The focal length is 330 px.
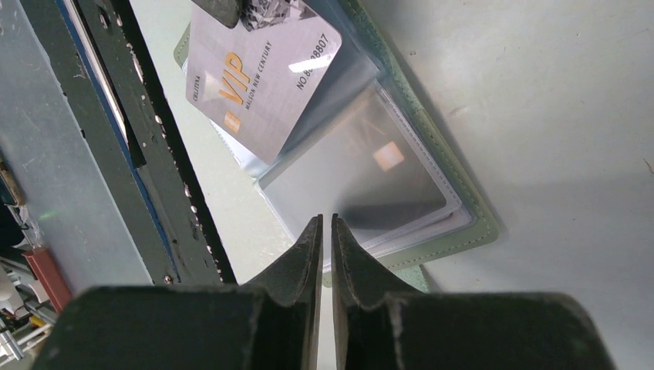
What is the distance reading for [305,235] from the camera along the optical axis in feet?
0.383

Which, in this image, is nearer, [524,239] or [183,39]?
[524,239]

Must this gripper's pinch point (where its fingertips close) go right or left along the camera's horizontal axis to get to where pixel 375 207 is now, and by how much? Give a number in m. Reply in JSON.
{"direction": "right", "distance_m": 0.021}

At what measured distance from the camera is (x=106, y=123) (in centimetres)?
25.7

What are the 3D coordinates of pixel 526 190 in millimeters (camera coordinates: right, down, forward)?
(70, 2, 119)

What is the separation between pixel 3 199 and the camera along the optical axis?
1.623 ft

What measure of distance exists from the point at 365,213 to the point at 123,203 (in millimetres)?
250

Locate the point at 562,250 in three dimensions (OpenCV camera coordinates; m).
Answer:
(0.085, 0.024, 0.120)

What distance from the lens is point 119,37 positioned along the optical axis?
21.2 centimetres

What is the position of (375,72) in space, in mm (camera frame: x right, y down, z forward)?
(17, -42, 124)

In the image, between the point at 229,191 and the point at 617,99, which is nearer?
the point at 617,99

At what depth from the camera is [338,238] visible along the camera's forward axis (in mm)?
114

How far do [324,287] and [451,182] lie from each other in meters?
0.109

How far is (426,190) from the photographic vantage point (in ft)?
0.418

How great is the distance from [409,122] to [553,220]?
62 mm

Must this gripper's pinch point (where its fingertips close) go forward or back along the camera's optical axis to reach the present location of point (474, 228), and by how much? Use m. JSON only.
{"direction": "back", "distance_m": 0.020}

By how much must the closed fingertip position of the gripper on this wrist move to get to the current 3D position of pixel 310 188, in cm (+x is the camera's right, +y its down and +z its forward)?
(-0.8, -1.5, 0.9)

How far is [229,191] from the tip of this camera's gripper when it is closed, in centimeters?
9.1

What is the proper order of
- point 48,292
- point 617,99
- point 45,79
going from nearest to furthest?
point 617,99 < point 45,79 < point 48,292

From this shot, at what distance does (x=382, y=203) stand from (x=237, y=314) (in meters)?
0.113

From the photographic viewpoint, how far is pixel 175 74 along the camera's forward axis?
0.654 ft

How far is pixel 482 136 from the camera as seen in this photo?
120 mm

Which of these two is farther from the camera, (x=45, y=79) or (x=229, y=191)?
(x=45, y=79)

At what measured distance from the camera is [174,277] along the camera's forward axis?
297 mm

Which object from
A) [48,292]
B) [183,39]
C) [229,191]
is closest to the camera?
[183,39]

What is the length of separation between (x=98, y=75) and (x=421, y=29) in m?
0.241

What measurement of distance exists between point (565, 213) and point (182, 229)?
0.249 m
